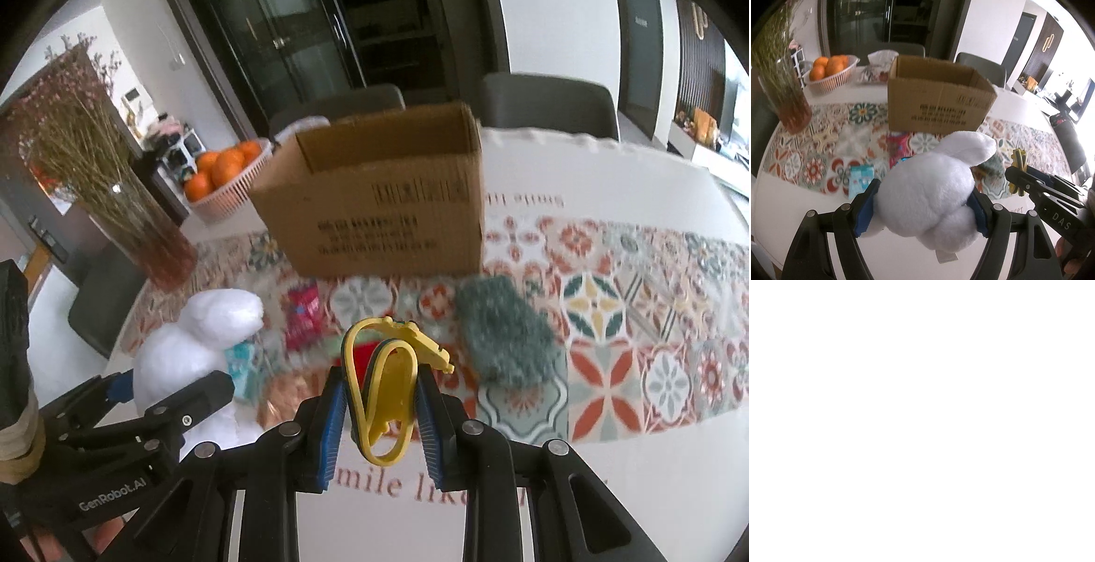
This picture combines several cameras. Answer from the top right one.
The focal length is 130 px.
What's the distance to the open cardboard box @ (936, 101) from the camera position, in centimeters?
25.7 cm
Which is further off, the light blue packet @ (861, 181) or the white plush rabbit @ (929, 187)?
the light blue packet
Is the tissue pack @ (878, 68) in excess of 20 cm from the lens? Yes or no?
yes
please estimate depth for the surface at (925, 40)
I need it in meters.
1.205 m
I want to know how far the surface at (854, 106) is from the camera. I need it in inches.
14.7 in
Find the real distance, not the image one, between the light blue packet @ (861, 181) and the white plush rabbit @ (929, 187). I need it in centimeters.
20.1 cm
